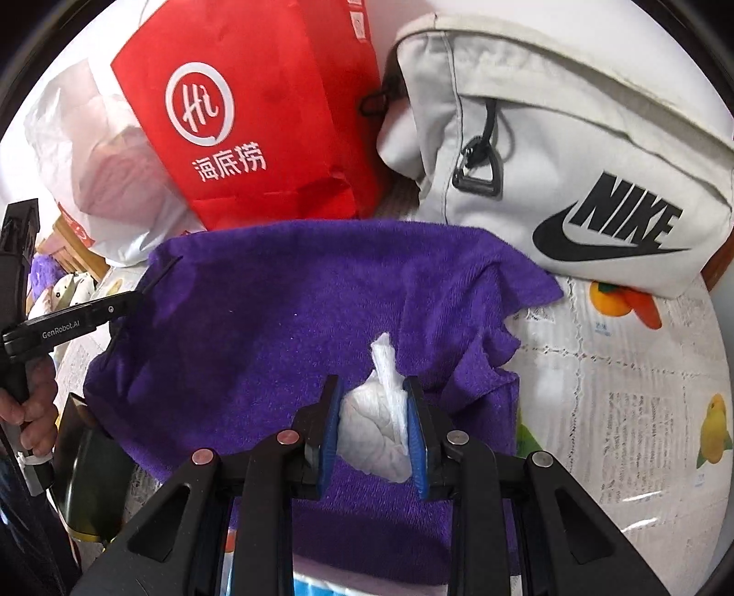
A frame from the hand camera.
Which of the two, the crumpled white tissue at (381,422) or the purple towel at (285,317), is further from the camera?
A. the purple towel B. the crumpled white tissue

A.

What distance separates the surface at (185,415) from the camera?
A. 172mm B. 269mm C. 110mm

A.

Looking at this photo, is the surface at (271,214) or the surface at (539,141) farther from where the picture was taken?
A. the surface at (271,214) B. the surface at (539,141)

A.

